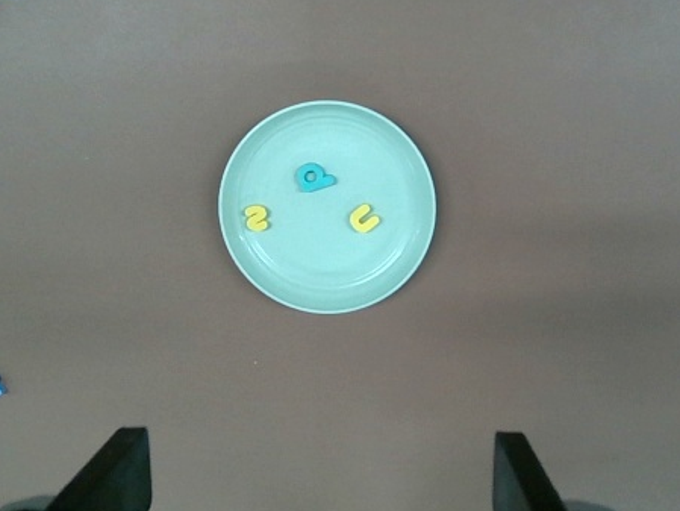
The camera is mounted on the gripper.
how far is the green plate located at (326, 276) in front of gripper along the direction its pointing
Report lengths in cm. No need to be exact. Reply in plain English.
About 41 centimetres, forward only.
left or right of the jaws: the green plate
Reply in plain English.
I'm going with left.
